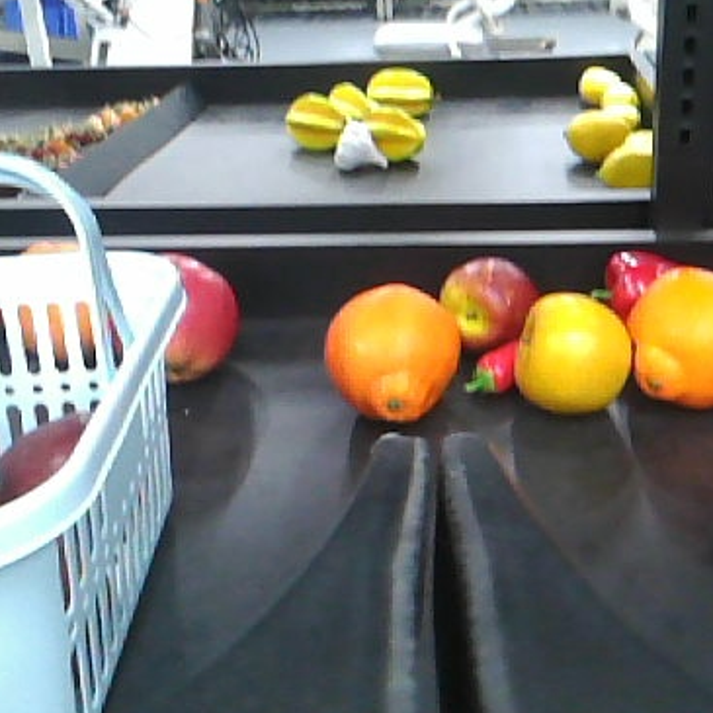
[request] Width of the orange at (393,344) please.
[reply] 9.1 centimeters.
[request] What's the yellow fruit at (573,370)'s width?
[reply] 7.6 centimeters.
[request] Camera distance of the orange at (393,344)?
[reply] 65.2 centimeters.
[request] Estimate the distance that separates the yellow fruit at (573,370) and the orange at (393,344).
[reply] 12.2 centimeters.
